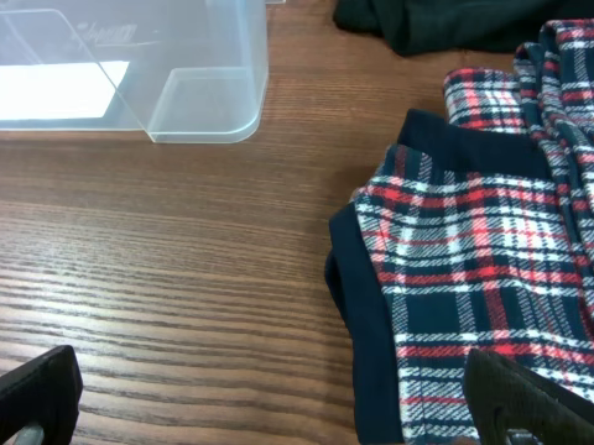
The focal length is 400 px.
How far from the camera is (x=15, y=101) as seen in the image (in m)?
0.258

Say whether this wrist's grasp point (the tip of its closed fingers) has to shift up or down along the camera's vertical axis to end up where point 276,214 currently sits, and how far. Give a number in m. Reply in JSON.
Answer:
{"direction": "up", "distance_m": 0.039}

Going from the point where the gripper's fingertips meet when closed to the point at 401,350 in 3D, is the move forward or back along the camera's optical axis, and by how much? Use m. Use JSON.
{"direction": "forward", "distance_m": 0.068}

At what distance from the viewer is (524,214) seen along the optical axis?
0.604 feet

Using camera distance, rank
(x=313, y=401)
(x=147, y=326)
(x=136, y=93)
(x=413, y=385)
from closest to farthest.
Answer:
(x=413, y=385) → (x=313, y=401) → (x=147, y=326) → (x=136, y=93)

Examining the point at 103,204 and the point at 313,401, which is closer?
the point at 313,401

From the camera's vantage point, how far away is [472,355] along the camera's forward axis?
0.318ft

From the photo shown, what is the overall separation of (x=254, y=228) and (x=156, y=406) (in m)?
0.103

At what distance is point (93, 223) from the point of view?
0.793 ft

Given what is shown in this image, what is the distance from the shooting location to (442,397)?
0.494 feet

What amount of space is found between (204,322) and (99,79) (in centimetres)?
15.2

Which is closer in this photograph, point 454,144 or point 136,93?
point 454,144

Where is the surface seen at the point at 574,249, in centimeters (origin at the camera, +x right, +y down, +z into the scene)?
(12.0, 1.1, 17.6)

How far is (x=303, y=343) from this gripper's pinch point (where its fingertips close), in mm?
101

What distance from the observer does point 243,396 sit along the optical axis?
0.183m

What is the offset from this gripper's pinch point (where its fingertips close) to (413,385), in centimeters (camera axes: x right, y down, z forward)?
(4.8, 2.8, 6.0)

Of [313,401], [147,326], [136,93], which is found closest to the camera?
[313,401]

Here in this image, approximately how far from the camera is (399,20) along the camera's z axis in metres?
0.296

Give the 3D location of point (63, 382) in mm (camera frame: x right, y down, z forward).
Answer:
(-50, 35, 84)

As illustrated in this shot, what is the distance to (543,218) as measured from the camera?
184 mm

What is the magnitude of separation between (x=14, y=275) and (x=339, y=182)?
0.199 m

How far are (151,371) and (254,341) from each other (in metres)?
0.052

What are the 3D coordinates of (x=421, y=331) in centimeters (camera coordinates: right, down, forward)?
(5.1, 4.5, 16.6)

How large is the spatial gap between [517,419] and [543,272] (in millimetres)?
112

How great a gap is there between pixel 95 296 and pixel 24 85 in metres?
0.141

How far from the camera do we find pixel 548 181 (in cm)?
19.3
